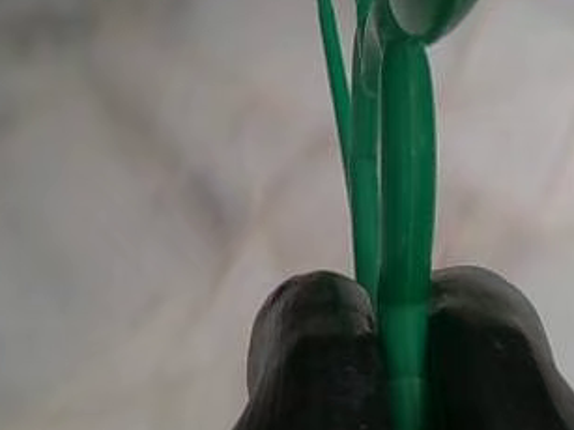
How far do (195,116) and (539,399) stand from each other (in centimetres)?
82.1

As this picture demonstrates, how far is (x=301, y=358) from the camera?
2.75 inches

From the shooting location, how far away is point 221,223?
2.694 feet

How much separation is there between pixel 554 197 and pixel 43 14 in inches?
24.89

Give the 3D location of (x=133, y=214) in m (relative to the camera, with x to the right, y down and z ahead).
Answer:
(-0.165, -0.001, 0.833)

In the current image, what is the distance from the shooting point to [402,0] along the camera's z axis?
7.0 centimetres

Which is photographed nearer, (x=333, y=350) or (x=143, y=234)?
(x=333, y=350)

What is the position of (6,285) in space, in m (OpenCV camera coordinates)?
(-0.298, 0.075, 0.824)

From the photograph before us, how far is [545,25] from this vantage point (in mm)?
875

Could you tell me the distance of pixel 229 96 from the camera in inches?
34.25

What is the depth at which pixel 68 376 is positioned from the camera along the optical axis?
0.791m

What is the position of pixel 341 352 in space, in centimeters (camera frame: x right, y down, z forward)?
(0.5, 1.3, 7.0)

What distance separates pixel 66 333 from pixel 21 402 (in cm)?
8.3

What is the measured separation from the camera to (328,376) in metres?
0.067

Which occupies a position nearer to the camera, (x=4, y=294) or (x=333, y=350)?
(x=333, y=350)

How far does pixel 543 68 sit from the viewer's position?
855 millimetres

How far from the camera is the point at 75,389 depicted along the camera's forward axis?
30.98 inches

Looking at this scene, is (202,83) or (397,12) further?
(202,83)

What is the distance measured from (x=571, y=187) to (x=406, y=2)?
0.791 metres

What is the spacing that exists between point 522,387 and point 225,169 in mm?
783

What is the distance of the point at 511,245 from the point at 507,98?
175mm
